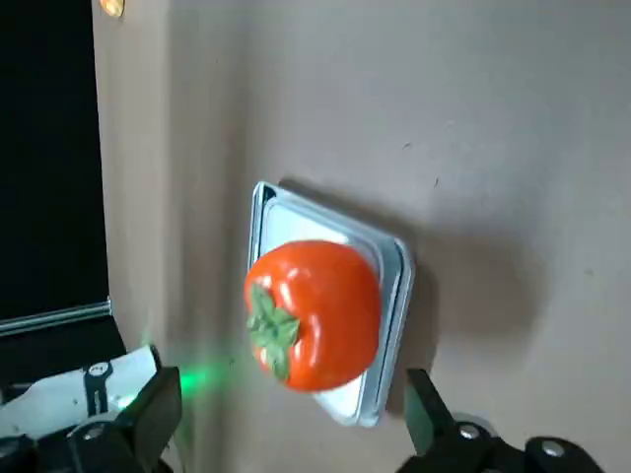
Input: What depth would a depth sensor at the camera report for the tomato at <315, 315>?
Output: About 189 millimetres
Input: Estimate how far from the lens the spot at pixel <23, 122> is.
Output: About 1008 millimetres
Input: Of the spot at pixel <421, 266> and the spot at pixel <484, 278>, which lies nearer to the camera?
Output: The spot at pixel <484, 278>
